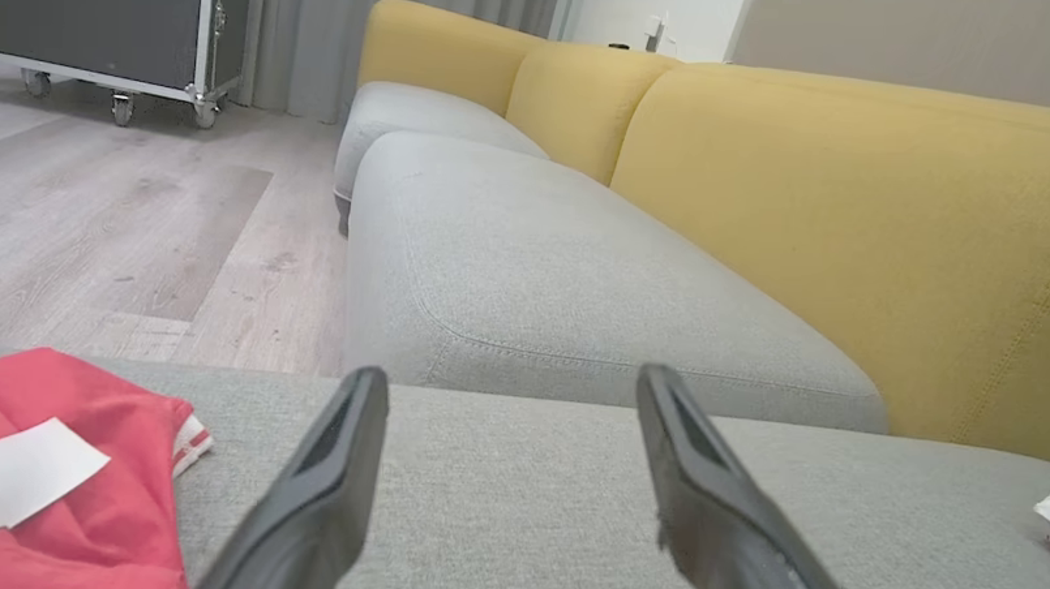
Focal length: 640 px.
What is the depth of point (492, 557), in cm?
24.8
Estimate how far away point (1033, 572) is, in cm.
34.6
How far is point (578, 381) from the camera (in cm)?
56.5
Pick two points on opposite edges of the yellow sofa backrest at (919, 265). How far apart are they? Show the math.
Actual size ≈ 41.1 cm
Opposite edges: (888, 410), (956, 94)
Size in the image = sqrt((956 - 888)^2 + (410 - 94)^2) = 323 px
